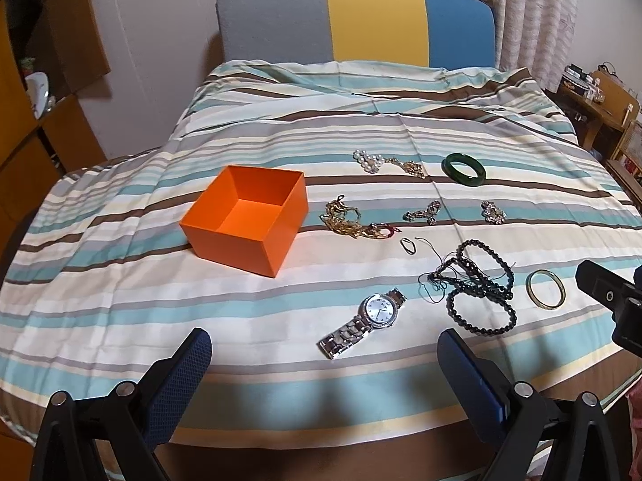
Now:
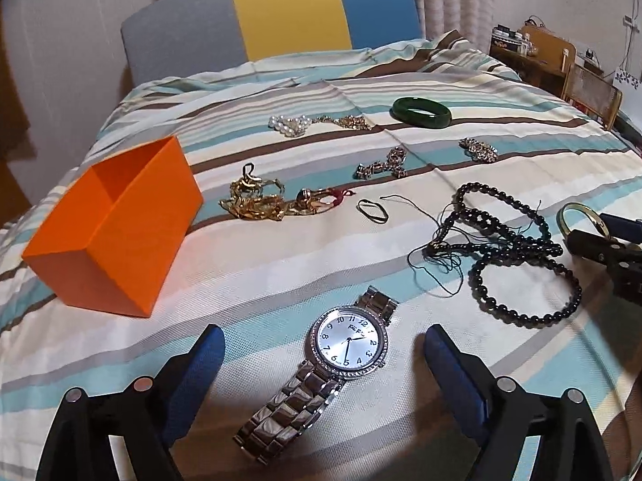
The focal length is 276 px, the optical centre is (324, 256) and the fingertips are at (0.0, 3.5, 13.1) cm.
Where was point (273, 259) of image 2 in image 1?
[349, 262]
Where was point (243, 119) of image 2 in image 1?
[334, 143]
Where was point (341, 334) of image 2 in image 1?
[377, 306]
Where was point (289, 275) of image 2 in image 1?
[356, 272]
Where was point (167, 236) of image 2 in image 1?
[290, 233]
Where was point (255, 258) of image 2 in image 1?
[339, 259]
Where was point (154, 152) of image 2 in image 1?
[292, 182]
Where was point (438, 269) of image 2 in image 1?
[432, 288]
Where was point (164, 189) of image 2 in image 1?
[294, 206]
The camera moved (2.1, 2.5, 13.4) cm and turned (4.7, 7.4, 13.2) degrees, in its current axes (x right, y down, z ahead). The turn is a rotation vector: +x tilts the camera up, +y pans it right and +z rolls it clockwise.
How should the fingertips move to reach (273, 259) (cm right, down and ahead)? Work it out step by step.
In image 1: (349, 262)
Lens distortion: small
Without the rotation = (349, 262) rotated by (-4.7, -7.4, -13.2) degrees = (317, 283)
Disparity in x = 317 - 273 = 44 px
Pixels from centre = 317 - 324 = -7 px
Depth = (focal length × move right - pixels from centre × move ahead) / disparity = (276 × 2.1 - (-7) × 13.4) / 44 = (579.6 - (-93.8)) / 44 = 673.4 / 44 = 15.3 cm
Right of the camera = (x - centre x) × depth / focal length = (273 - 324) × 15.3 / 276 = -2.8 cm
Down from the camera = (y - centre y) × depth / focal length = (259 - 256) × 15.3 / 276 = 0.2 cm
Offset = (right, down, depth) - fingertips = (-2.8, 0.2, 15.3) - (0.0, 3.5, 13.1) = (-2.8, -3.3, 2.2) cm
If I closed now, would that point be between the fingertips? no
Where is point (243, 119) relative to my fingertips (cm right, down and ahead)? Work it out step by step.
In image 1: (334, 143)
Lens distortion: too large to triangulate
Depth by eye ≈ 28.8 cm
Right of the camera ≈ -9.6 cm
Down from the camera ≈ -16.2 cm
Offset = (right, down, depth) - fingertips = (-9.6, -16.2, 28.8) - (0.0, 3.5, 13.1) = (-9.6, -19.7, 15.7) cm
If I closed now, would that point be between the fingertips? no
